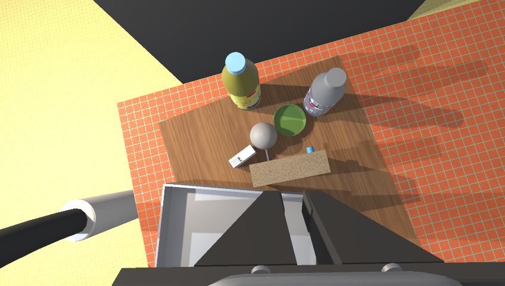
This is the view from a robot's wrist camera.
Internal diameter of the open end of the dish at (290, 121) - 66 mm
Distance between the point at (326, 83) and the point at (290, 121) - 153 mm
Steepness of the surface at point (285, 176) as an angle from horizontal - 0°
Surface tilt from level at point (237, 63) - 0°
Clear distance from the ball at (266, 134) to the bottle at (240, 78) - 39 mm
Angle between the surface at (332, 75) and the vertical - 90°
